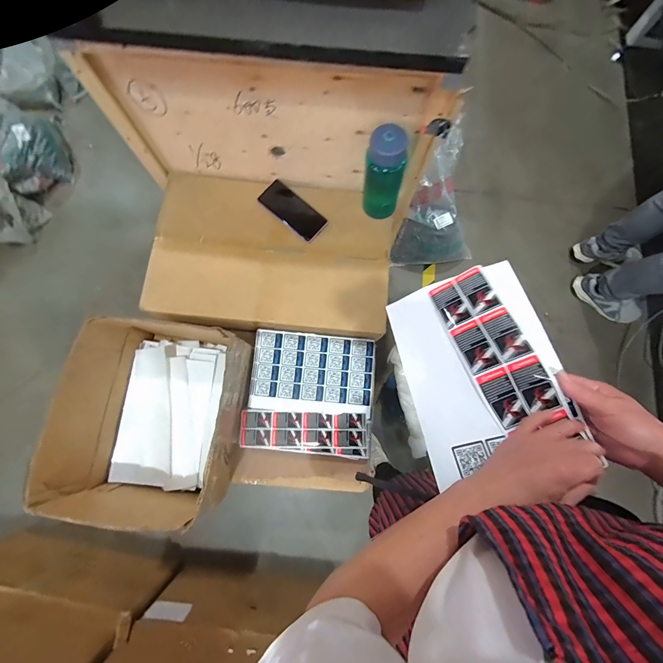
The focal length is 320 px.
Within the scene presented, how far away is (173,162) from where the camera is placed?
0.754 m

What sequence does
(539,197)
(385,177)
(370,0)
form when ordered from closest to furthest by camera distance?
(370,0), (385,177), (539,197)

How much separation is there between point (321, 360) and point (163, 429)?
0.364 meters

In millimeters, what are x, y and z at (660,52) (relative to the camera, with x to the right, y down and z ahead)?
(1555, -1319, 1526)

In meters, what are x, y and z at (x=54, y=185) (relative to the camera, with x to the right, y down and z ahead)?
(-1.223, -0.644, 1.421)

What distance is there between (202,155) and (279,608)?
3.851ft

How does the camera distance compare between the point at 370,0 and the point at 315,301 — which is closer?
the point at 370,0

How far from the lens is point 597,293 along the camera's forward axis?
1290 millimetres

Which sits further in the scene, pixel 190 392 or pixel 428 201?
pixel 428 201

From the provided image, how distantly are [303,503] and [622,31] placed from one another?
2765mm

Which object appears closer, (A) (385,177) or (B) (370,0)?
(B) (370,0)

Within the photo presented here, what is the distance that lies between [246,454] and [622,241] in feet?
4.947

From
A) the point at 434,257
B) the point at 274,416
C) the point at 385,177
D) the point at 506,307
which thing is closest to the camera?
the point at 506,307

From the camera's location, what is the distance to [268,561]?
103.8cm

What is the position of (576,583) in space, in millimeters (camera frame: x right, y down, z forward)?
(141, 145, 186)

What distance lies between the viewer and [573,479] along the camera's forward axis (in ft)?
0.919

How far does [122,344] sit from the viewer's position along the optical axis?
2.175 ft

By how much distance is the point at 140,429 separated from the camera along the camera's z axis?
68.0cm

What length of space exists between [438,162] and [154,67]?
34.16 inches

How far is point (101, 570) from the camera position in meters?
0.971

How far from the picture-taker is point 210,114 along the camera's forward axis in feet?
2.043

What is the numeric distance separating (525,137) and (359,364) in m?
1.566

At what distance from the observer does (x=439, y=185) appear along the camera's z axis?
44.96 inches
